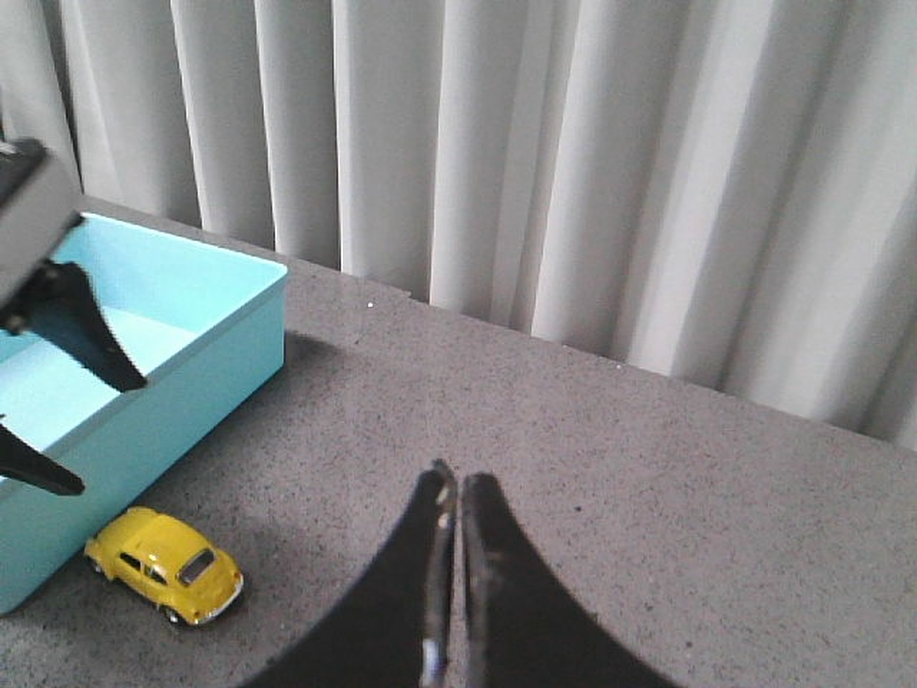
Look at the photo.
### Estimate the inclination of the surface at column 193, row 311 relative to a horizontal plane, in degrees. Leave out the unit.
90

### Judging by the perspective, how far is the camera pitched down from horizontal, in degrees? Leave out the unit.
34

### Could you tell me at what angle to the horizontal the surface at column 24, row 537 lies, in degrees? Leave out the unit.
85

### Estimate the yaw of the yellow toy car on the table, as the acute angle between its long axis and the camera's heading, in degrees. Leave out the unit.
65

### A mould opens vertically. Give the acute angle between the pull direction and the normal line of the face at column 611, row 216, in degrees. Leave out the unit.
89

